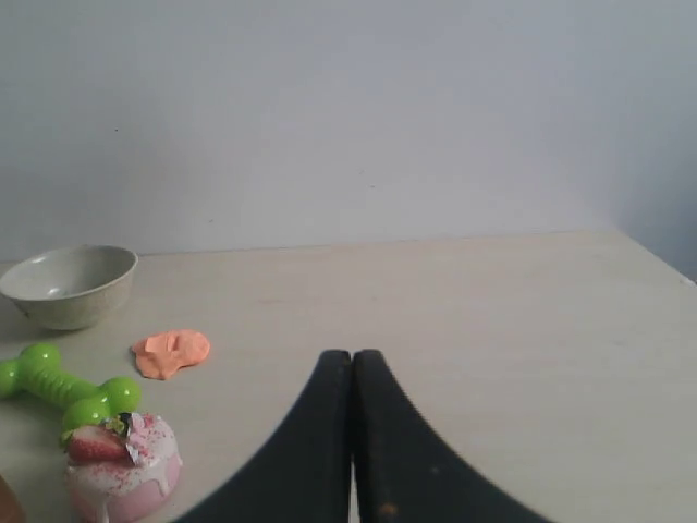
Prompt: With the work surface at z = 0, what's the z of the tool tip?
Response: I'd estimate 8.4 inches.

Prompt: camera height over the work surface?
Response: It's 11.5 inches up.

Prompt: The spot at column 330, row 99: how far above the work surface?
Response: It's 7.5 inches up.

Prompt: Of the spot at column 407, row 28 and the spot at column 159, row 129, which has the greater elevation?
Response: It's the spot at column 407, row 28.

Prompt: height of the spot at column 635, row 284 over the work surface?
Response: Its height is 0.0 inches.

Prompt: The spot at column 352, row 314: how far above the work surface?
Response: Its height is 0.0 inches.

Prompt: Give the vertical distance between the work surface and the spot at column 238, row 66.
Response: Its height is 9.0 inches.

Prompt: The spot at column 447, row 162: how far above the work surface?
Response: It's 4.3 inches up.

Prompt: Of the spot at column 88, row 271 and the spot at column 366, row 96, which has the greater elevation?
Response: It's the spot at column 366, row 96.

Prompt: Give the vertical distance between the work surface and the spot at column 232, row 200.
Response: Its height is 2.7 inches.

